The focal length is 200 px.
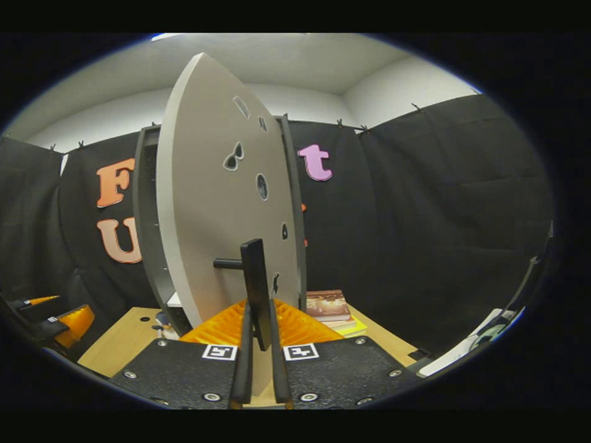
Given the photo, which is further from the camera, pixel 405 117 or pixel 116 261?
pixel 405 117

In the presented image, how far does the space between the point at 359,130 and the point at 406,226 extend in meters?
0.901

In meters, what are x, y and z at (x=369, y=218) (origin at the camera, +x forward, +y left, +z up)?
(1.231, -0.488, 0.027)

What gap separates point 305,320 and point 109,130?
2.145 m

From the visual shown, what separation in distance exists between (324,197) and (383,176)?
0.457 metres

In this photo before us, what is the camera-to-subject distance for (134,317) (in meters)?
0.658

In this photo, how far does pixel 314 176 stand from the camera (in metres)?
1.136

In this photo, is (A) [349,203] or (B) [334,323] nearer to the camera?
(B) [334,323]

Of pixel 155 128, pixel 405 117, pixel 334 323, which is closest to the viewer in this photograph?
pixel 155 128

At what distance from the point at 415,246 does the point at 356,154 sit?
777 millimetres

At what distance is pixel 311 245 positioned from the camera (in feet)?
3.688

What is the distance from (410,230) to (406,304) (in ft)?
1.735

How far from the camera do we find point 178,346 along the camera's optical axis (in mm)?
56

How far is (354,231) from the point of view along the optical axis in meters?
1.199

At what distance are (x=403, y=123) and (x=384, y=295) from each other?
1276mm

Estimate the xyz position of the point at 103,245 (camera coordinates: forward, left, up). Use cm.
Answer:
(67.3, 103.5, -14.8)

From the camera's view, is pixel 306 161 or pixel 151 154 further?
pixel 306 161

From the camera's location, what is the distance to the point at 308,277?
44.21 inches

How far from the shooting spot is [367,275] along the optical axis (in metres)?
1.220

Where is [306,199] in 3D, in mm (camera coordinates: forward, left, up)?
(1120, -64, 146)

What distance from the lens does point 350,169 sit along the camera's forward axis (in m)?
1.222

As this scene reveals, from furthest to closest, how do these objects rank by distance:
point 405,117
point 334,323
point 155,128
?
point 405,117
point 334,323
point 155,128

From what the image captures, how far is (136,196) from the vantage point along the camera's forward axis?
0.360m
